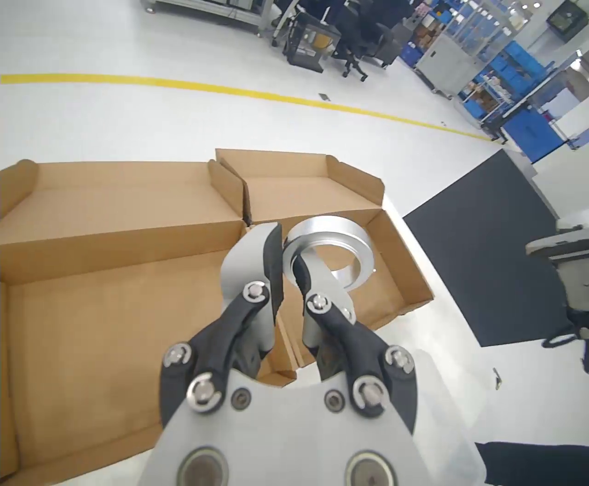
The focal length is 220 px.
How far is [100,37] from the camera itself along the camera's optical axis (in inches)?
58.31

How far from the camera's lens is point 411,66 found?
4822 mm

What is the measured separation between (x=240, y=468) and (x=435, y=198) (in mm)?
1289

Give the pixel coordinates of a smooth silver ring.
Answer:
(329, 227)

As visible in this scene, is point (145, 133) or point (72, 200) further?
point (145, 133)

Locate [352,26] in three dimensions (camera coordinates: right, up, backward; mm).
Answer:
(819, 2747, -2579)

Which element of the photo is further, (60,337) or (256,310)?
(60,337)

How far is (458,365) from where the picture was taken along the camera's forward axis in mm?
457

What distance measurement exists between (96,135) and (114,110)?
0.802 feet

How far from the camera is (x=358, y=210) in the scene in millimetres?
451

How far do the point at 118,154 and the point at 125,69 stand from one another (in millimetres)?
821

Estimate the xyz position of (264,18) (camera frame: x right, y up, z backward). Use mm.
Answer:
(-257, 2585, -2334)

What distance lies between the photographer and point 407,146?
8.895 ft

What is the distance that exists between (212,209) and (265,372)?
0.26m

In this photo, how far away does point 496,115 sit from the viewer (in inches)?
183.02

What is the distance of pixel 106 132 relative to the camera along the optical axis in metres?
1.20

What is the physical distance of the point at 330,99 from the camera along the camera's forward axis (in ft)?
7.93

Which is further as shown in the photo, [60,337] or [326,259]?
[326,259]
